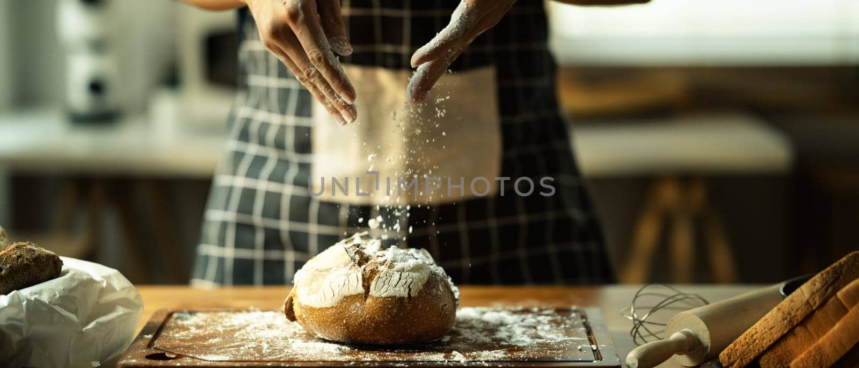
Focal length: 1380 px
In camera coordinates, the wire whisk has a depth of 1.53 m.
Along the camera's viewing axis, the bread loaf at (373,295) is 1.37 m out.
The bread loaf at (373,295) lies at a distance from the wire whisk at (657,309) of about 0.35 m.
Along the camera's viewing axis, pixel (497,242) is 1.76 m out.
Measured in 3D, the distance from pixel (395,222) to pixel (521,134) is 0.25 m.
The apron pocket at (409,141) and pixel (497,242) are 0.27 m apart.
